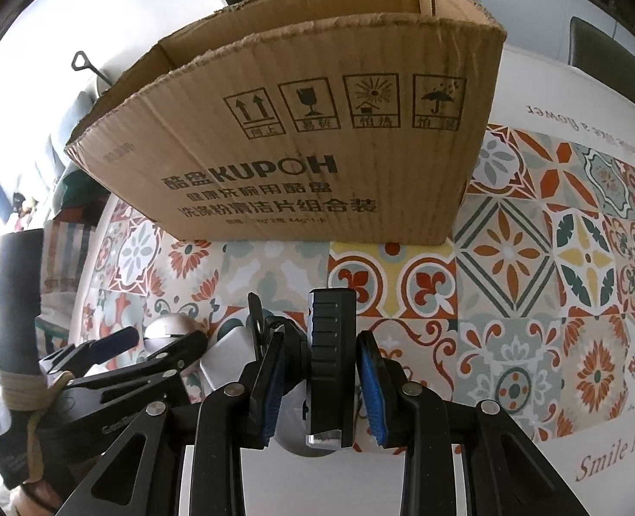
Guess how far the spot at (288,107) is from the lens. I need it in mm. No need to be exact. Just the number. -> 83
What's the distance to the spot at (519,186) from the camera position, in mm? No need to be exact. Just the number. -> 177
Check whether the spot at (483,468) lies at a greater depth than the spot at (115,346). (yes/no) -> No.
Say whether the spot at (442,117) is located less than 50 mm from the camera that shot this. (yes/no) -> No.
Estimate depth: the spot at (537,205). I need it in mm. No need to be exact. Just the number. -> 166
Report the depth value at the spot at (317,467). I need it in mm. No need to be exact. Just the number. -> 138
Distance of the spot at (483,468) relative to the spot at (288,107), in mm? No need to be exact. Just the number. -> 125
